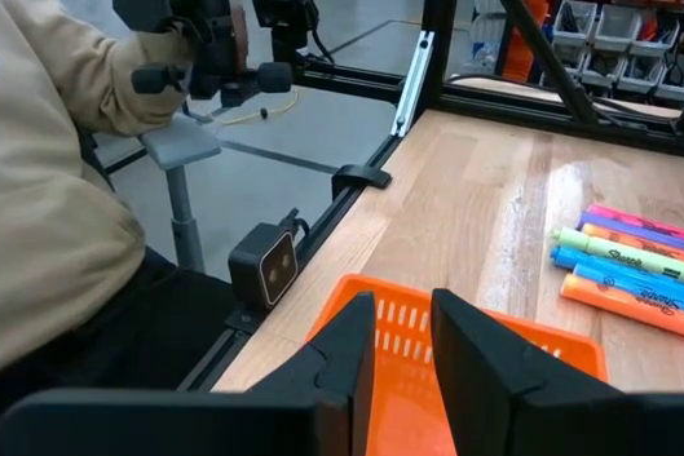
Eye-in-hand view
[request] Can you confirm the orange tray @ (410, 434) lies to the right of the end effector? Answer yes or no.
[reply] Yes
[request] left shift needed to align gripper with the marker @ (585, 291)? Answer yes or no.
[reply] No
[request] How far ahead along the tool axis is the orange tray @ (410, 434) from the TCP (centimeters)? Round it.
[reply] Roughly 9 centimeters
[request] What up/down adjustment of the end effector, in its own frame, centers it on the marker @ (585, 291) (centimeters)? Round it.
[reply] Down: 10 centimeters
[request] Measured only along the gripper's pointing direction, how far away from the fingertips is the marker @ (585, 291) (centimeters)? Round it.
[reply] Roughly 19 centimeters
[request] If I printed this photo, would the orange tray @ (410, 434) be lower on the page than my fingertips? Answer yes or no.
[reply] Yes
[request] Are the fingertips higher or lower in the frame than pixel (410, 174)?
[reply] Lower
